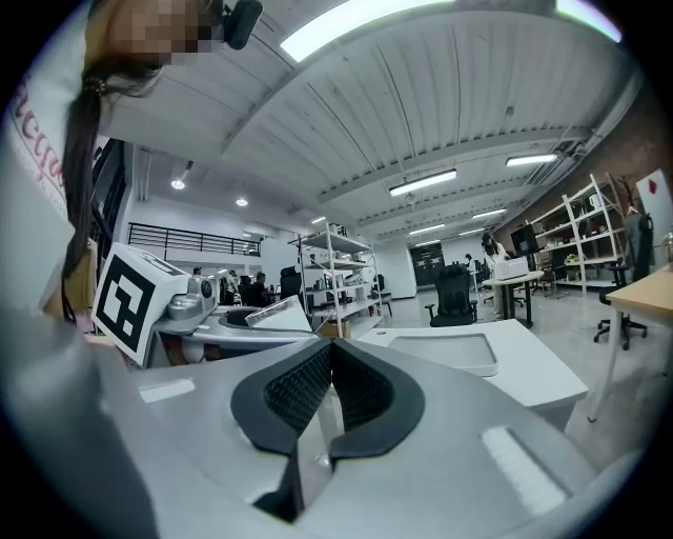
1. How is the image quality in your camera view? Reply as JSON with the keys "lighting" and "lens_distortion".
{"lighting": "bright indoor", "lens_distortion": "strong fisheye"}
2. Compute the depth of the point at <408, 278> in camera coordinates. Answer in m. Tell me briefly.
Its depth is about 4.17 metres.
3. Now find how far the point at <307, 196> is from the point at <461, 246>. Answer in m. Tell me briefly.
approx 4.30 metres
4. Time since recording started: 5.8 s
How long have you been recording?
I have been recording for 5.8 seconds.
5. For the log: distance between the point at <435, 244> and the point at <450, 351>, in m? Tell me briefly.
Estimated: 4.69 metres.
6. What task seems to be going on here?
Possibly demonstrating tabletop manipulation with hand-held grippers
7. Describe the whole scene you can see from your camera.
The view is a wide, round fisheye image of a bright, open workspace with a white ribbed ceiling, shelving units, desks and black office chairs. A gripper with dark, textured fingers is in the foreground, above a white table with a tray on it. A person with a ponytail is close by on the left next to a device with a black-and-white marker, and other people are further back.
